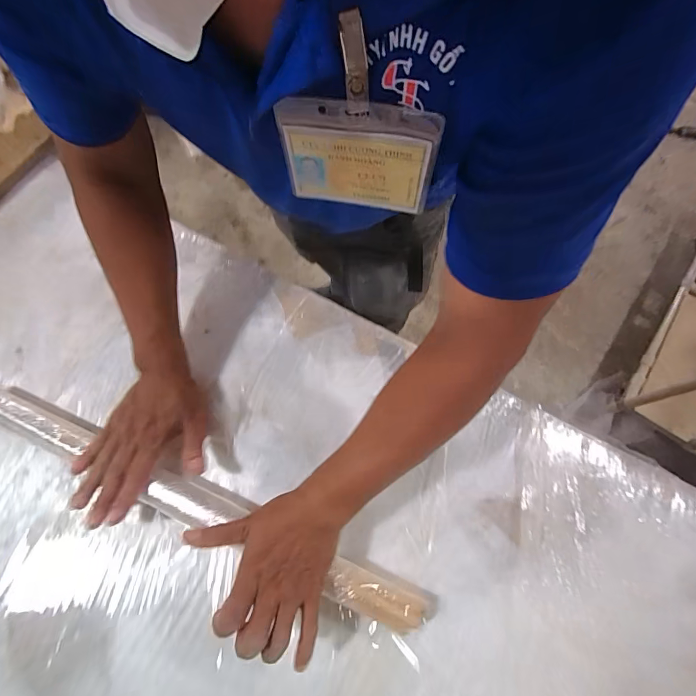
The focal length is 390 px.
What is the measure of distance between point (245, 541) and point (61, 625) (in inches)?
9.86

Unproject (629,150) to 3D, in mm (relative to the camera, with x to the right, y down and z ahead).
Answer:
(138, -97, 192)

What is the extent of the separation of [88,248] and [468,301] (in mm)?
587

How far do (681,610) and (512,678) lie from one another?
210 mm

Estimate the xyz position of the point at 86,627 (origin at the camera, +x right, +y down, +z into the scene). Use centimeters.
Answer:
(-29.6, 31.6, 44.2)

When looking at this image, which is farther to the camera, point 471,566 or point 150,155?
point 471,566

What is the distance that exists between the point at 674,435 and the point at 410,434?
115.3 centimetres

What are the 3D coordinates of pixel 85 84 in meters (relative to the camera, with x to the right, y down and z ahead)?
(-0.188, -0.188, 0.279)

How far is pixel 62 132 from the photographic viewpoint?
0.328 metres

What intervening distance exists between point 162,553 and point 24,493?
7.80 inches

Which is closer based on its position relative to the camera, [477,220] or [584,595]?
[477,220]

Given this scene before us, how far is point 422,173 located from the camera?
0.252 m

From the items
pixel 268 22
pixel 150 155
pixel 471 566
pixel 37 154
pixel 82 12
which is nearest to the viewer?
pixel 268 22

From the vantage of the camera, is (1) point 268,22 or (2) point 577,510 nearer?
(1) point 268,22

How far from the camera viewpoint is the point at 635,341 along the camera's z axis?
1.364 metres

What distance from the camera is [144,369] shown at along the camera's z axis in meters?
0.478

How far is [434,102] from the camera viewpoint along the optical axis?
20.5cm

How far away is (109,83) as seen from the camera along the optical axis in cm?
27.3

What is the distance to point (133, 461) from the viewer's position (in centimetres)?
44.8

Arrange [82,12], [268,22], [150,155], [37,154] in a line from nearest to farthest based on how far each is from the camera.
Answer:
1. [268,22]
2. [82,12]
3. [150,155]
4. [37,154]

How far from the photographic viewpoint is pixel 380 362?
55.6 centimetres

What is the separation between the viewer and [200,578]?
0.459 m

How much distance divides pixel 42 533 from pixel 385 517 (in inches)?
16.66
